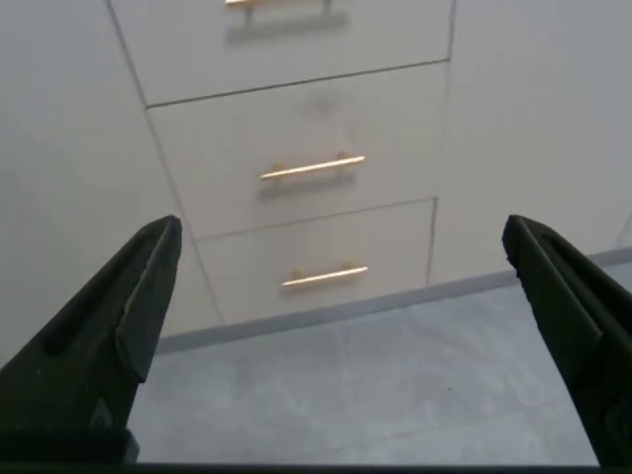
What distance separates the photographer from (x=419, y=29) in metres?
0.529

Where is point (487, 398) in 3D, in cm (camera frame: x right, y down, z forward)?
(30.4, 28.6, 75.9)

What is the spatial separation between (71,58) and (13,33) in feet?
0.187

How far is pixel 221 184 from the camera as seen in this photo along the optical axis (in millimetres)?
612

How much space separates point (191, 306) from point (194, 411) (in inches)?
7.68

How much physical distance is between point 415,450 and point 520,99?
1.879ft

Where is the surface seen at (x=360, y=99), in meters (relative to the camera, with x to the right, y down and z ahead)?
(0.059, -0.182, 0.570)

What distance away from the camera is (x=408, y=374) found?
795mm

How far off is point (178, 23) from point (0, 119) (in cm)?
24.4

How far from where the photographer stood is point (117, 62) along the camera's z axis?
0.490 metres

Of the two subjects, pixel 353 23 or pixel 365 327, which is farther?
pixel 365 327

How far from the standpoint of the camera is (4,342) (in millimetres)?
741

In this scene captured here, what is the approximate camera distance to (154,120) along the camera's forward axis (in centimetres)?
54.0

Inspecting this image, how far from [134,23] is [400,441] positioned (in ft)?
2.347

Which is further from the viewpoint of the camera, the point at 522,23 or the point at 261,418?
the point at 261,418

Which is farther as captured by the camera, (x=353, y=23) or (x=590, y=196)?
(x=590, y=196)

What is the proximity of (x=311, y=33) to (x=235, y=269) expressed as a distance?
0.380 m

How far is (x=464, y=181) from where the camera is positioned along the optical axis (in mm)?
685

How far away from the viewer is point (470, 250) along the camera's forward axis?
2.584 feet

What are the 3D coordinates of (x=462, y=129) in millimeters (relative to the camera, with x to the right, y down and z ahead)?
(214, -156, 627)

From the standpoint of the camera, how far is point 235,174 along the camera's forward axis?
1.987 ft
